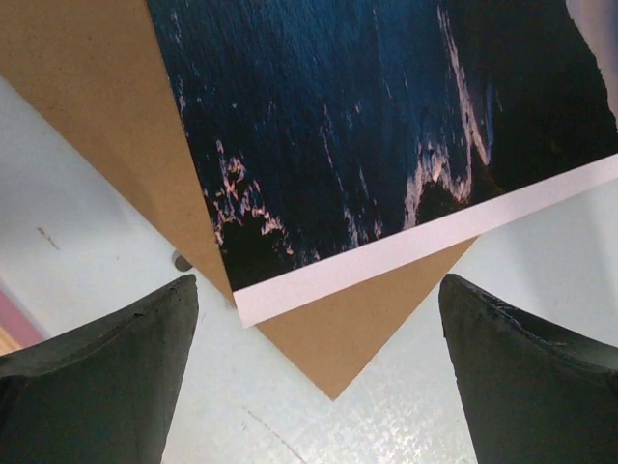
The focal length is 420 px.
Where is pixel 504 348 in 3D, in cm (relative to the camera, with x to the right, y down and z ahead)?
(4.6, 2.7, 9.5)

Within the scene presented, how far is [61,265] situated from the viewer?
0.508 feet

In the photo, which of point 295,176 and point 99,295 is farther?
point 295,176

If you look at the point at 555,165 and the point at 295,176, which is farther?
the point at 555,165

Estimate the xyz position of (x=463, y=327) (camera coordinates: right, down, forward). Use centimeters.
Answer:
(4.6, 2.8, 12.2)

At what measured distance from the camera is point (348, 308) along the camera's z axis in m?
0.20

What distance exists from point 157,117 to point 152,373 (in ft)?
0.32

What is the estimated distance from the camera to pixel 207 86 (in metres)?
0.17

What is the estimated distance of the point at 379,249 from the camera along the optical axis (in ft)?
0.67

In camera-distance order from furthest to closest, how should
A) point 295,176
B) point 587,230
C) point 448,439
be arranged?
point 587,230
point 448,439
point 295,176

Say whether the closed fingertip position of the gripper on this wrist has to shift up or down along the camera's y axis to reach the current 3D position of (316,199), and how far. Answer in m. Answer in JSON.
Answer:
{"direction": "up", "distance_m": 0.034}

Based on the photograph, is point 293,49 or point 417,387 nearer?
point 293,49

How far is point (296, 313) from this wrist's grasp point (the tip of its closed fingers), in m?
0.05

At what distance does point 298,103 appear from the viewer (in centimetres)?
18.1

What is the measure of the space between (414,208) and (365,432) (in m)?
0.12

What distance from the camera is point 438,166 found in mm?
213

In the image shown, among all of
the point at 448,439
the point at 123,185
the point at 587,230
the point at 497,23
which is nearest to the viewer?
the point at 123,185

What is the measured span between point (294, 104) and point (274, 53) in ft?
0.07

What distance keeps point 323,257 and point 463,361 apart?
8.6 cm

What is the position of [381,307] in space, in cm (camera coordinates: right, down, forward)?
(3.7, 3.8, 21.0)

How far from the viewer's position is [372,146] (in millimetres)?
197

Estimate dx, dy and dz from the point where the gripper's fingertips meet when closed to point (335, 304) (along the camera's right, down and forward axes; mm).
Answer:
(10, 15, 50)

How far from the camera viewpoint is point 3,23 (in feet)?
0.46

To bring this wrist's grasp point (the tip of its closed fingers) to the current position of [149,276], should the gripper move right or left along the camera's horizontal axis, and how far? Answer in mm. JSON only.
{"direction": "left", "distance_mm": 67}

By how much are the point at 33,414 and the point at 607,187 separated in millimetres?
323

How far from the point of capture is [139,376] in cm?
10.2

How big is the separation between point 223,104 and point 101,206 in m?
0.06
